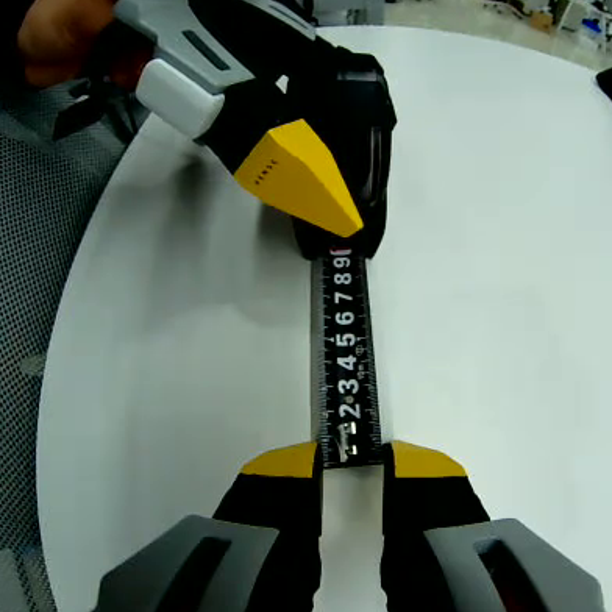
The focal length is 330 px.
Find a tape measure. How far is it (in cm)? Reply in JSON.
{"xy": [347, 416], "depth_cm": 11.9}
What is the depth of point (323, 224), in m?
0.13
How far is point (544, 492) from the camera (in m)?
0.11
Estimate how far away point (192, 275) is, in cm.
16.7
